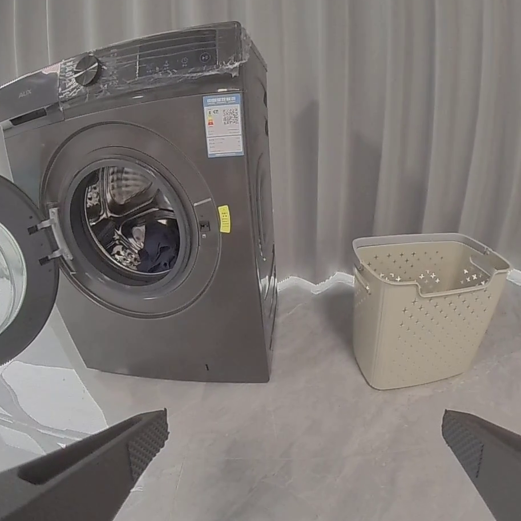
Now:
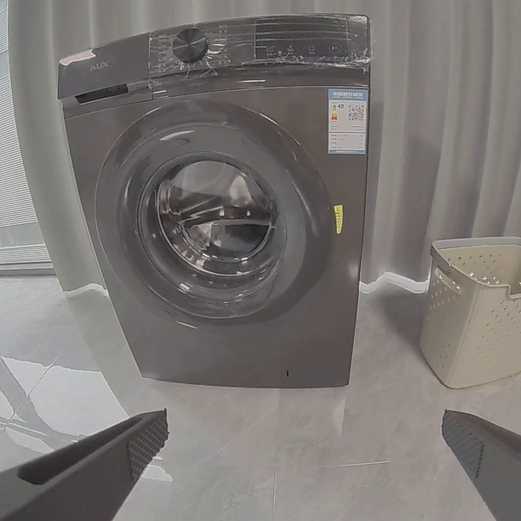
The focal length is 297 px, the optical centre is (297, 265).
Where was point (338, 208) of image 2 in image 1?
[224, 208]
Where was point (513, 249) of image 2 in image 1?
[451, 245]
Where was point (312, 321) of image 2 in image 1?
[220, 317]
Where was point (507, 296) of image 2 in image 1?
[419, 295]
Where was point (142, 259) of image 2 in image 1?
[71, 259]
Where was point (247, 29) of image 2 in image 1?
[133, 50]
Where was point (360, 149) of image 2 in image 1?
[238, 151]
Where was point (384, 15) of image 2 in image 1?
[317, 13]
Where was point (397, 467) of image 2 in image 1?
[301, 465]
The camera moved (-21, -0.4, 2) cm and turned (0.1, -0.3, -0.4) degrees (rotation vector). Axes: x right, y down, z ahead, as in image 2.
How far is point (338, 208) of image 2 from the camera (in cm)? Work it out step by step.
Same point in image 1: (224, 208)
Lens distortion: small
Corrected for the turn = (224, 208) rotated by (-0.1, 0.3, 0.4) degrees = (226, 208)
Parallax in x = 226 - 338 = -112 px
Pixels from centre = 226 - 297 = -71 px
Depth = (focal length * move right - pixels from centre * move ahead) / parallax = (297 * (-21) - (-71) * 2) / (-112) = (-6237 - (-142)) / (-112) = -6095 / (-112) = 54.4 cm
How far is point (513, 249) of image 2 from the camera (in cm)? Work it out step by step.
Same point in image 1: (451, 245)
Lens distortion: too large to triangulate
Depth ~ 81.1 cm
